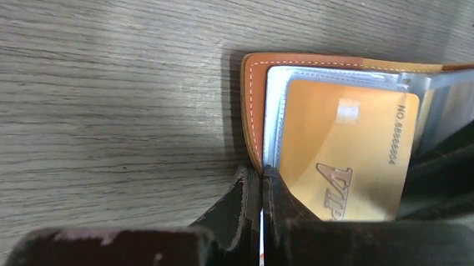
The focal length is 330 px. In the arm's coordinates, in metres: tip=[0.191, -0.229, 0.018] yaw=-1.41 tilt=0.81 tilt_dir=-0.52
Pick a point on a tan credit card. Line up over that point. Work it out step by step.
Tan credit card: pixel (347, 138)
Where the gripper would land: (252, 170)
Gap right in the image ≈ 0.028 m
Gap up in the image ≈ 0.019 m
Image right, in the arm's axes = (cos(yaw), sin(yaw)) = (cos(-1.41), sin(-1.41)) = (0.160, -0.987)
Image up, in the arm's axes = (-sin(yaw), cos(yaw)) = (0.987, 0.160)
Move = gap right * image right + gap up * image up = 0.028 * (0.160, -0.987) + 0.019 * (0.987, 0.160) = (0.023, -0.025) m
Goal = tip + move = (0.191, -0.229) + (0.023, -0.025) = (0.214, -0.254) m
Length of the move = sqrt(0.023^2 + (-0.025)^2) = 0.034 m
Lined up to begin with (within 0.02 m)? 0.034 >= 0.02, so no
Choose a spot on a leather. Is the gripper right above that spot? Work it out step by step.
Leather: pixel (256, 64)
Where the gripper would land: (252, 170)
Gap right in the image ≈ -0.003 m
Gap up in the image ≈ 0.050 m
Image right, in the arm's axes = (cos(yaw), sin(yaw)) = (cos(-1.41), sin(-1.41)) = (0.160, -0.987)
Image up, in the arm's axes = (-sin(yaw), cos(yaw)) = (0.987, 0.160)
Move = gap right * image right + gap up * image up = -0.003 * (0.160, -0.987) + 0.050 * (0.987, 0.160) = (0.049, 0.011) m
Goal = tip + move = (0.191, -0.229) + (0.049, 0.011) = (0.240, -0.218) m
Length of the move = sqrt(0.049^2 + 0.011^2) = 0.050 m
Lined up (within 0.02 m)? 0.050 >= 0.02, so no
